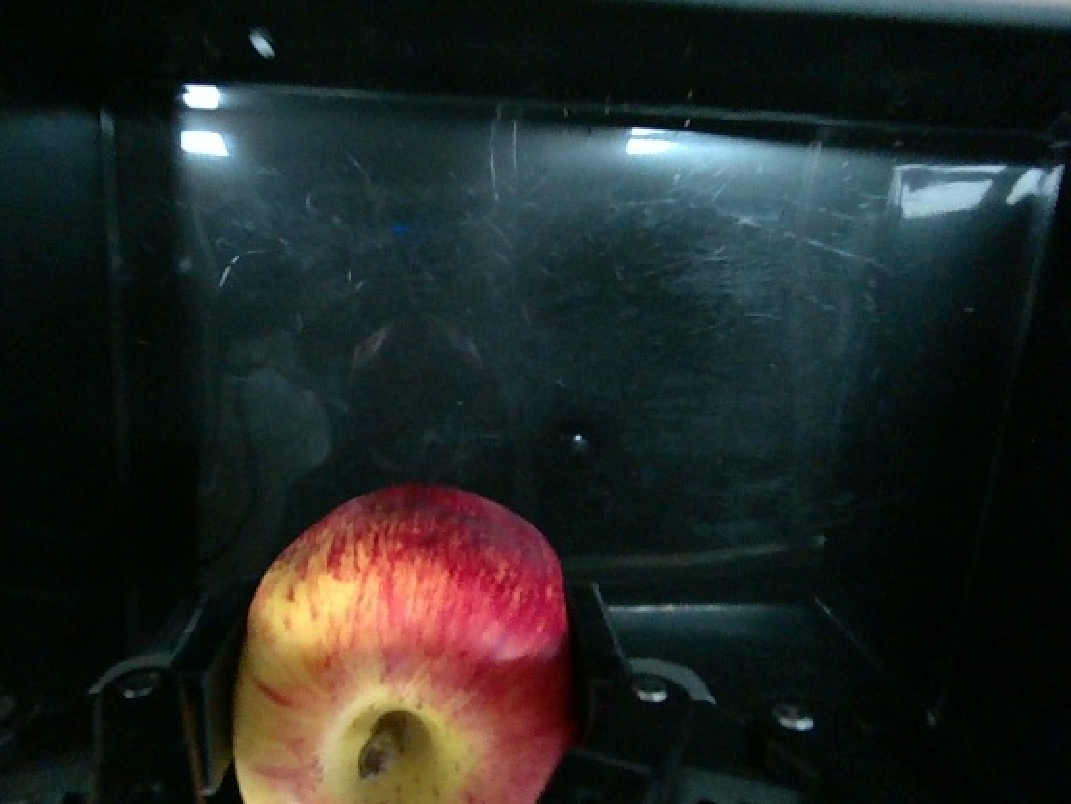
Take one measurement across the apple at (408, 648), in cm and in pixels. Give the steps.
True size ≈ 5.7 cm
Endpoints: (243, 648), (569, 648)
Apparent size = 569 - 243 = 326 px
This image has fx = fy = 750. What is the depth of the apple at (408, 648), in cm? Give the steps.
Distance from the camera = focal length × true size / apparent size = 750 × 5.7 / 326 = 13.1 cm
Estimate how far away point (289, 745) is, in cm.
12.3
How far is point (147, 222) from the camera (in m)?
0.230
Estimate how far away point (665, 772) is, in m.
0.089
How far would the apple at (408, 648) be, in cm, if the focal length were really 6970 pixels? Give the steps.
Distance from the camera = focal length × true size / apparent size = 6970 × 5.7 / 326 = 121.9 cm
